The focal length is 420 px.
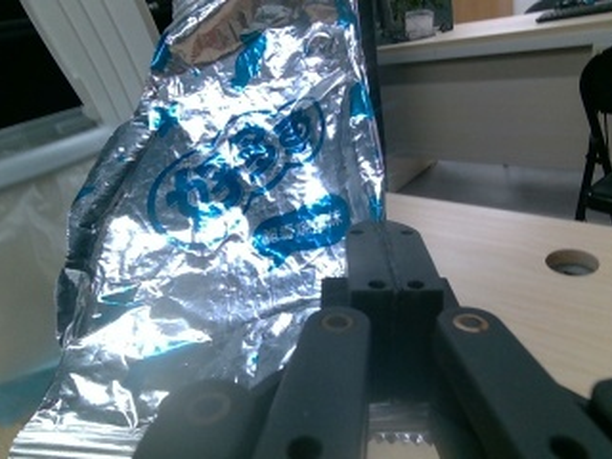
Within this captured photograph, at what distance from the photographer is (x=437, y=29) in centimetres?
177.9

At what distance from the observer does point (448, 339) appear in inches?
2.59

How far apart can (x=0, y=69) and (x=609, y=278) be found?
1.372 meters

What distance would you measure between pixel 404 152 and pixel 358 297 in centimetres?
195.5

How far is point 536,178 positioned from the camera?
1.948 metres

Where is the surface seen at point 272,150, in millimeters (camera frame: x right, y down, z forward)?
(-12, -29, 156)

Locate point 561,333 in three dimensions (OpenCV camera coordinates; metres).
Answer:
(0.221, 0.090, 0.340)

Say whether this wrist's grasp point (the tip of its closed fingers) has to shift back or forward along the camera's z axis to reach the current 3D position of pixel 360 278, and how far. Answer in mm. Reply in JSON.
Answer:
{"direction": "back", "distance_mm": 27}

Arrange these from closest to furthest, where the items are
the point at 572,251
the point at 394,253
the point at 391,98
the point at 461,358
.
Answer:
the point at 461,358
the point at 394,253
the point at 572,251
the point at 391,98

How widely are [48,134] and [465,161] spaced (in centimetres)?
167.3

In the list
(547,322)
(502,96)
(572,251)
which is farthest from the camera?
(502,96)

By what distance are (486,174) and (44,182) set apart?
222.3 centimetres

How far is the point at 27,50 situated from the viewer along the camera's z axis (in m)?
1.158

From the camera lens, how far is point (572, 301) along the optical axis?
368 mm

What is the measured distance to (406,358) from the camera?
8.0 cm

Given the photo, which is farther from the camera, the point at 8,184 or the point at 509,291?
the point at 509,291

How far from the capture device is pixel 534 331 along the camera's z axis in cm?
34.9

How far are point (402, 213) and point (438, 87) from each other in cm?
126.1

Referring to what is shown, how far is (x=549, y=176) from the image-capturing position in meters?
1.924

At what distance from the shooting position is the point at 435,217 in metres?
0.572

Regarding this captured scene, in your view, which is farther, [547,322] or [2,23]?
[2,23]

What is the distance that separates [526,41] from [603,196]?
68.4 centimetres

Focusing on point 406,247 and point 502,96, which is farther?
point 502,96

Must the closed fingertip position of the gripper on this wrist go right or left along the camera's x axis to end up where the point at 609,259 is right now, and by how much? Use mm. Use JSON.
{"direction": "right", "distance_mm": 297}

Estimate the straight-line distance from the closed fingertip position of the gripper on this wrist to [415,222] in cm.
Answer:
48.1

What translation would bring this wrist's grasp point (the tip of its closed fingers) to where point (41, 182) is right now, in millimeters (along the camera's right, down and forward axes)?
(-138, -28, 88)

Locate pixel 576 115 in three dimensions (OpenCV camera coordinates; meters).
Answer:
(0.936, -0.394, 1.353)
